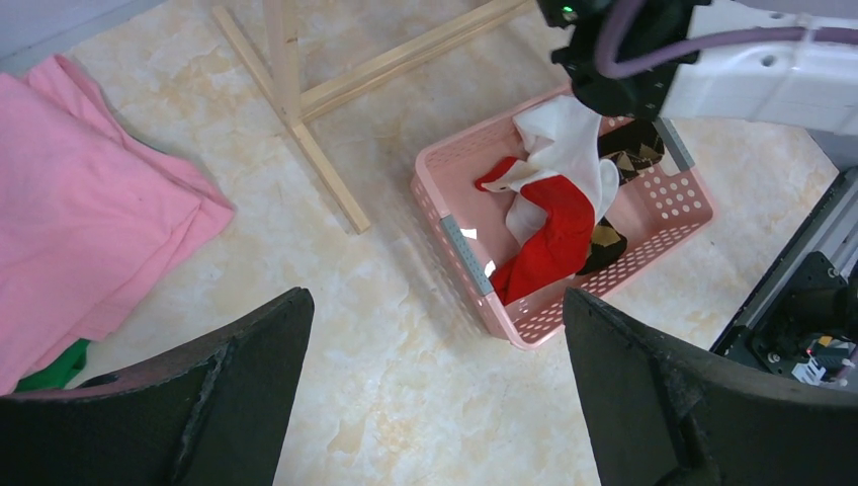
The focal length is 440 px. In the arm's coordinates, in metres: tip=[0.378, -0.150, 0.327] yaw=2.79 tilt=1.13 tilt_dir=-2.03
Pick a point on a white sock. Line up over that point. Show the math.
White sock: at (563, 153)
Spot straight below the gripper: (365, 335)
Offset right in the picture ≈ 0.195 m
Offset up in the picture ≈ 0.190 m
Picture right, in the arm's axes = (cos(yaw), sin(yaw)) = (cos(2.79), sin(2.79)) = (-0.939, 0.344)
Picture up, in the arm's axes = (-sin(yaw), cos(yaw)) = (-0.344, -0.939)
Move = offset right * picture right + offset up * picture up = 0.195 * (-0.939, 0.344) + 0.190 * (-0.344, -0.939) = (-0.248, -0.111) m
Target = tip + move = (0.378, -0.150) + (-0.248, -0.111) = (0.130, -0.261) m
Length of the move = sqrt((-0.248)^2 + (-0.111)^2) = 0.272 m
Lined up already (within 0.02 m)? 0.272 >= 0.02, so no
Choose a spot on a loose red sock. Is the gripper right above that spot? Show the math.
Loose red sock: at (551, 243)
Spot straight below the gripper: (365, 335)
Offset right in the picture ≈ 0.179 m
Offset up in the picture ≈ 0.091 m
Picture right, in the arm's axes = (cos(yaw), sin(yaw)) = (cos(2.79), sin(2.79)) = (-0.939, 0.344)
Picture up, in the arm's axes = (-sin(yaw), cos(yaw)) = (-0.344, -0.939)
Move = offset right * picture right + offset up * picture up = 0.179 * (-0.939, 0.344) + 0.091 * (-0.344, -0.939) = (-0.199, -0.024) m
Target = tip + move = (0.378, -0.150) + (-0.199, -0.024) = (0.179, -0.174) m
Length of the move = sqrt((-0.199)^2 + (-0.024)^2) = 0.200 m
Lined up (within 0.02 m)? 0.200 >= 0.02, so no
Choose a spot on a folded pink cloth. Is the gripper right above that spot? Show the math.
Folded pink cloth: at (90, 222)
Spot straight below the gripper: (365, 335)
Offset right in the picture ≈ -0.236 m
Offset up in the picture ≈ 0.087 m
Picture right, in the arm's axes = (cos(yaw), sin(yaw)) = (cos(2.79), sin(2.79)) = (-0.939, 0.344)
Picture up, in the arm's axes = (-sin(yaw), cos(yaw)) = (-0.344, -0.939)
Move = offset right * picture right + offset up * picture up = -0.236 * (-0.939, 0.344) + 0.087 * (-0.344, -0.939) = (0.192, -0.163) m
Target = tip + move = (0.378, -0.150) + (0.192, -0.163) = (0.570, -0.313) m
Length of the move = sqrt(0.192^2 + (-0.163)^2) = 0.252 m
Lined up (within 0.02 m)? 0.252 >= 0.02, so no
